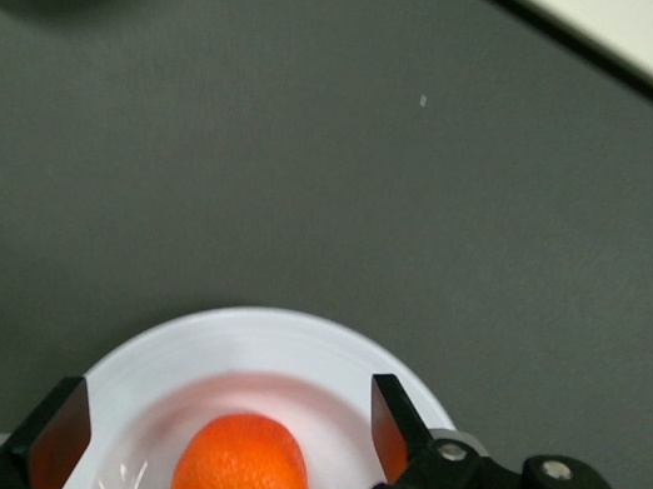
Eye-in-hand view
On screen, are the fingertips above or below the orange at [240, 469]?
Above.
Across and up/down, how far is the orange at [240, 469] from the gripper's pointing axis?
0.1 centimeters to the right, 4.0 centimeters down.
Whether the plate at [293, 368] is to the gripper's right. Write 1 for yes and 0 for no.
1
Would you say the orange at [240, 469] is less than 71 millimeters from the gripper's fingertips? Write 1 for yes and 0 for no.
1
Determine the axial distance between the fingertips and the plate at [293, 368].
7.4 centimeters.
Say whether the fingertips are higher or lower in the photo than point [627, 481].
Higher.
